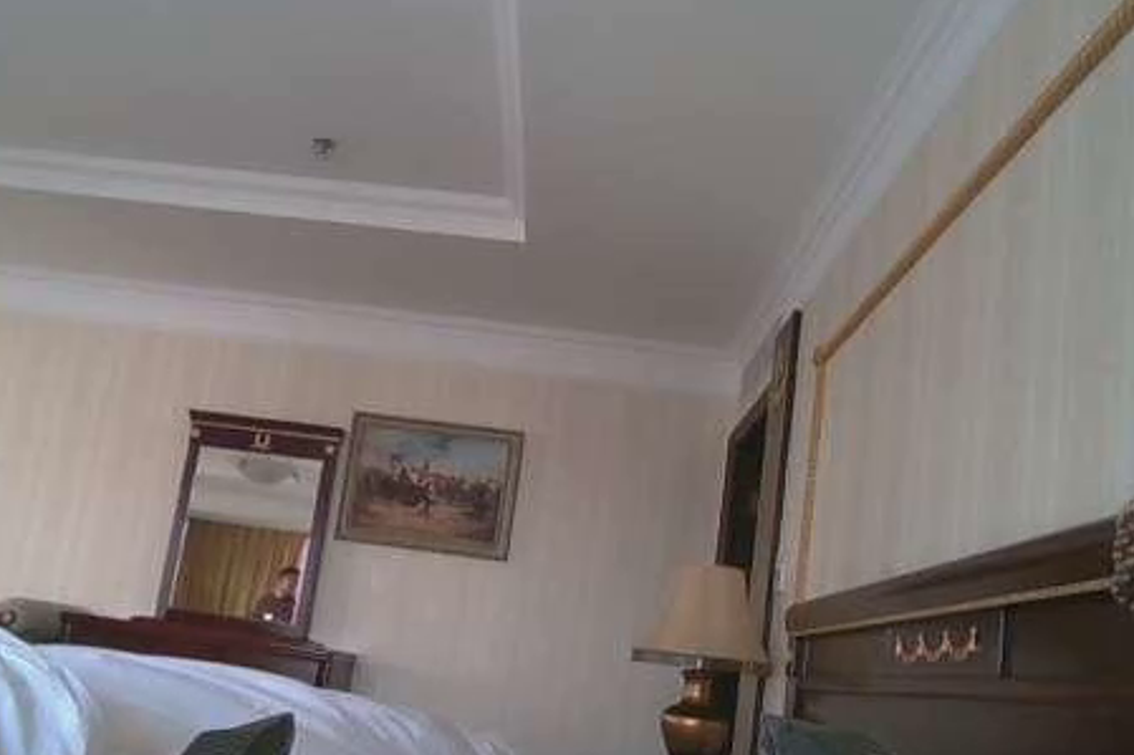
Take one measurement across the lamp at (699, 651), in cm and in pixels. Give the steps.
Actual span ≈ 53.4 cm
Edges: (676, 575), (729, 744)
Span in the image = √((729 - 676)² + (744 - 575)²) = 177 px
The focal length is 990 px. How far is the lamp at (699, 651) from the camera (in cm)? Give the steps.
Distance = focal length · actual span / span in the image = 990 · 53.4 / 177 = 298.7 cm
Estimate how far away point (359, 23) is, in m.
2.732
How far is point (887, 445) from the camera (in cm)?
221.8
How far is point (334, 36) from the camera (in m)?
2.801
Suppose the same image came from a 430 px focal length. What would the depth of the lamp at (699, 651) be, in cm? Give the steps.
Distance = focal length · actual span / span in the image = 430 · 53.4 / 177 = 129.7 cm
